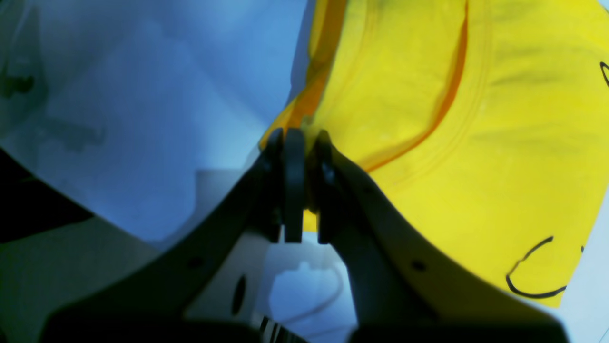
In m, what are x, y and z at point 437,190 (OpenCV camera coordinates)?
(0.098, 0.014, 0.193)

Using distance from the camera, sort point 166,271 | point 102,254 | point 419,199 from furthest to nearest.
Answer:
point 102,254, point 419,199, point 166,271

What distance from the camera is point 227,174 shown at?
21.7cm

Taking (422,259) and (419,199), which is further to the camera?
(419,199)

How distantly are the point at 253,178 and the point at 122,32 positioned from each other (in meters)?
0.215

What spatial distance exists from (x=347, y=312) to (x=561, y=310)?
0.172m

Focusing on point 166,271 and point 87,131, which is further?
point 87,131

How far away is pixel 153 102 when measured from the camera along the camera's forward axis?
21.5cm

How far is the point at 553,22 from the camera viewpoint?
17.9cm

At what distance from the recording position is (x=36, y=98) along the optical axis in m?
0.220

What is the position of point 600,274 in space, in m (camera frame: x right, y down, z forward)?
(0.236, 0.082, 0.203)

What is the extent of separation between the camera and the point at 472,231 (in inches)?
7.75

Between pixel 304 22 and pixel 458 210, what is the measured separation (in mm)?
186

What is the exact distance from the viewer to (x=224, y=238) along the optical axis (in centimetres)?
6.5

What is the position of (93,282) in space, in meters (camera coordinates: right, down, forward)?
(-0.851, 0.442, 1.035)

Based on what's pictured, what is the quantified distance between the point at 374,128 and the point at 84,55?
0.243 m

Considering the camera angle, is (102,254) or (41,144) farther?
(102,254)

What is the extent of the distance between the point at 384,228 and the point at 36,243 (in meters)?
1.490

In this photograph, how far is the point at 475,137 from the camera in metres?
0.188

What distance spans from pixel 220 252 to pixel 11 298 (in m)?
1.641

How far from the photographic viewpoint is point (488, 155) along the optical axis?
190mm

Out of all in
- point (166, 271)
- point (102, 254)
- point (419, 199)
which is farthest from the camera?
point (102, 254)

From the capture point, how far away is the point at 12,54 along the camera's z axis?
0.217m
